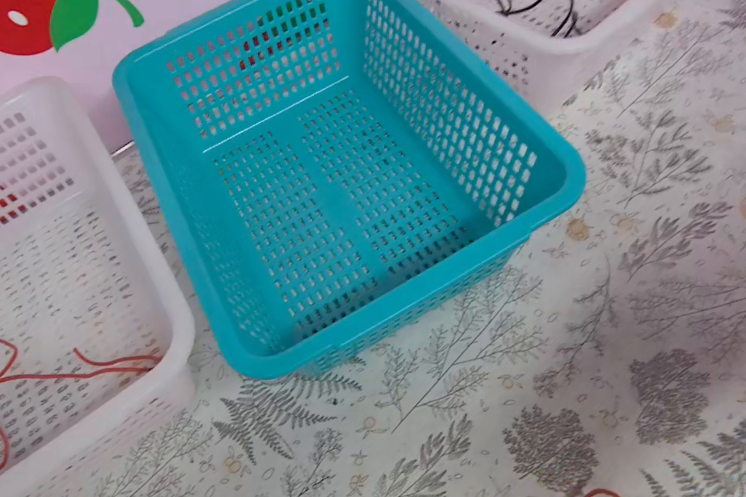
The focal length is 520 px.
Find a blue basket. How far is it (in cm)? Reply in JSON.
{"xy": [566, 175], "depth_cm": 33.9}
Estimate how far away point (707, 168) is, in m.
0.449
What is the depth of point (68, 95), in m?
0.462
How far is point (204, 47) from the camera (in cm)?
49.2
